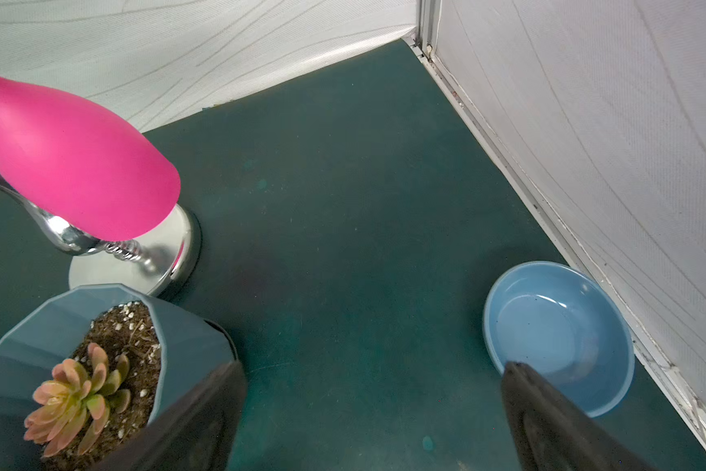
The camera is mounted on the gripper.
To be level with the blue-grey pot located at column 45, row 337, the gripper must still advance 0.086 m.
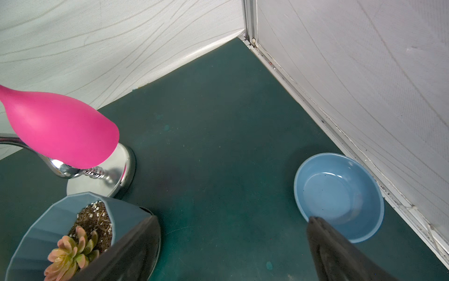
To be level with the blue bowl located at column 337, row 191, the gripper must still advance 0.143 m.
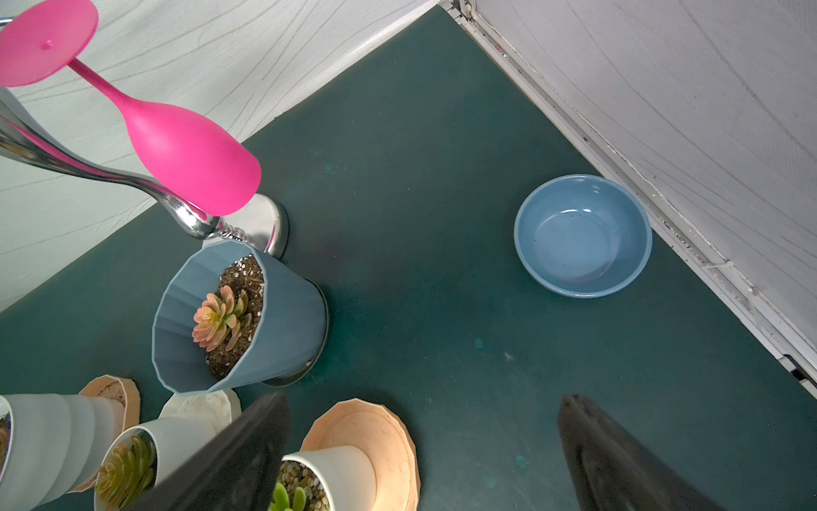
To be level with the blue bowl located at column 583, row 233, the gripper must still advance 0.226 m.
